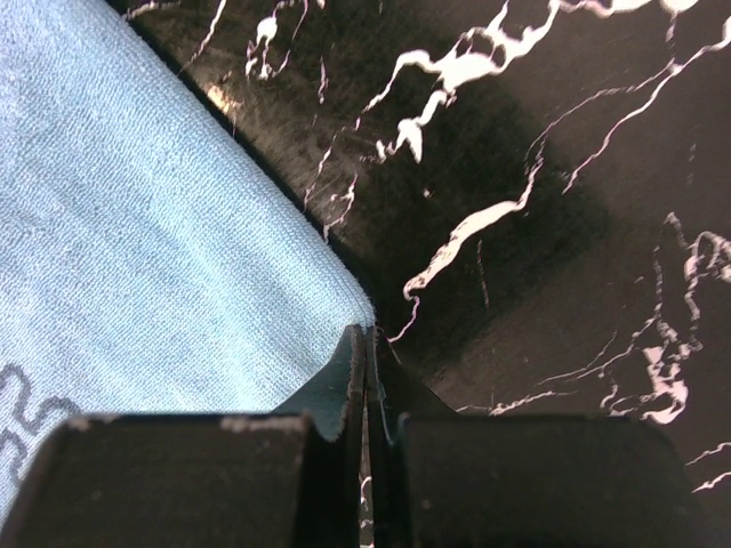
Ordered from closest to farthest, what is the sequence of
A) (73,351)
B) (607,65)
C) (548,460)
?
(548,460) < (607,65) < (73,351)

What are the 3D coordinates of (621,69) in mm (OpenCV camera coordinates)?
(79, -66, 139)

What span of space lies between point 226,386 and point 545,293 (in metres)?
0.12

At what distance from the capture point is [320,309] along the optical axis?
0.504 ft

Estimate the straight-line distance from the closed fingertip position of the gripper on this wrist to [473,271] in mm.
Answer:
44

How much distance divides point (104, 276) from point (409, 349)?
0.372 ft

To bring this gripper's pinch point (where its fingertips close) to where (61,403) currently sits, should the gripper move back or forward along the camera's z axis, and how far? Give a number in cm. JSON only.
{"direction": "forward", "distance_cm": 2.2}

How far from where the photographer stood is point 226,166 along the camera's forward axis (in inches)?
5.80

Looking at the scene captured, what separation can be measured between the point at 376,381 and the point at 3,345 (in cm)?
15.6

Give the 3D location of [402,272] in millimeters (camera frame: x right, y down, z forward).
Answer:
(11, -2, 157)

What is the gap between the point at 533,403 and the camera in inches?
6.54

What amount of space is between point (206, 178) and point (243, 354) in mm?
63

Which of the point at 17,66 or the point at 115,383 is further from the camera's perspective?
the point at 115,383

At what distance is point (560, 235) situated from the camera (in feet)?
0.50

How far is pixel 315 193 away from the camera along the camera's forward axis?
6.02 inches

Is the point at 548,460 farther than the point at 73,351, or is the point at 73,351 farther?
the point at 73,351

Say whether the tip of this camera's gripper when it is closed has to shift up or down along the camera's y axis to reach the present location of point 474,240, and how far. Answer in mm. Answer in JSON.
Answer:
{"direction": "up", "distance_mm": 33}

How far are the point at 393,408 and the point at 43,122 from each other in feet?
0.50

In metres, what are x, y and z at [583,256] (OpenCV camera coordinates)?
(0.073, -0.008, 0.153)

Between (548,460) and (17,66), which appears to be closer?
(548,460)

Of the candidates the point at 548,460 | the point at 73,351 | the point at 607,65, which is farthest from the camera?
the point at 73,351

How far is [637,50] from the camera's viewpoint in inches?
5.41

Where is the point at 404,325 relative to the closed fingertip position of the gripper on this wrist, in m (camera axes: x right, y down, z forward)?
(0.014, -0.002, 0.013)

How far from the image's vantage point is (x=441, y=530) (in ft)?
0.09

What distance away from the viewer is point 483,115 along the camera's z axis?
0.14 meters

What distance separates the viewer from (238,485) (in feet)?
0.10

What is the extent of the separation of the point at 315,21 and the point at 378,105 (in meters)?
0.03
